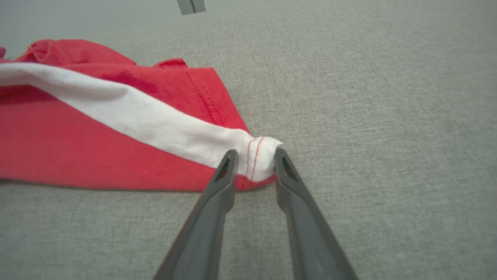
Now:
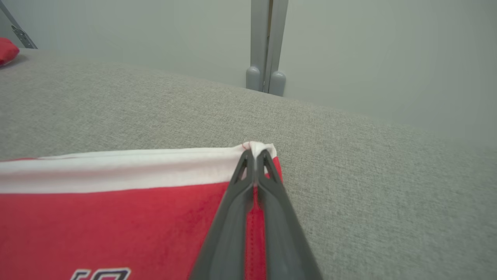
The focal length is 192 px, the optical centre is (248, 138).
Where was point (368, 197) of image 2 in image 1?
[252, 12]
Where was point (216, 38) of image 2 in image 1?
[158, 11]
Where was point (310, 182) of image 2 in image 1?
[222, 17]
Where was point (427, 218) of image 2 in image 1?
[282, 9]
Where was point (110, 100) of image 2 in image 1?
[99, 34]
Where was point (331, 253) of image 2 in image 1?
[232, 26]
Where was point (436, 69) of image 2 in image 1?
out of view
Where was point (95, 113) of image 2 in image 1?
[94, 39]
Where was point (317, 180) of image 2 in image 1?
[225, 15]
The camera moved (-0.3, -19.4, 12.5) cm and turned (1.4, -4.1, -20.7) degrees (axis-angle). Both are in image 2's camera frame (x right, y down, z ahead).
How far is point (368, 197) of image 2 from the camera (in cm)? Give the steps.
Same point in image 1: (252, 12)
Lens distortion: small
Corrected for the turn = (252, 12) rotated by (-1.4, 4.1, 20.7) degrees = (309, 29)
Disparity in y = 29 - 197 = -168 px
Pixels from centre = 29 - 138 = -109 px
Depth = (focal length * move down - pixels from centre * move ahead) / disparity = (192 * (-19.4) - (-109) * 12.5) / (-168) = (-3724.8 - (-1362.5)) / (-168) = -2362.3 / (-168) = 14.1 cm
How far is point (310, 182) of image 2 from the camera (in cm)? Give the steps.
Same point in image 1: (222, 17)
Lens distortion: small
Corrected for the turn = (222, 17) rotated by (-1.4, 4.1, 20.7) degrees = (279, 24)
Disparity in y = 24 - 182 = -158 px
Pixels from centre = 24 - 138 = -114 px
Depth = (focal length * move down - pixels from centre * move ahead) / disparity = (192 * (-19.4) - (-114) * 12.5) / (-158) = (-3724.8 - (-1425)) / (-158) = -2299.8 / (-158) = 14.6 cm
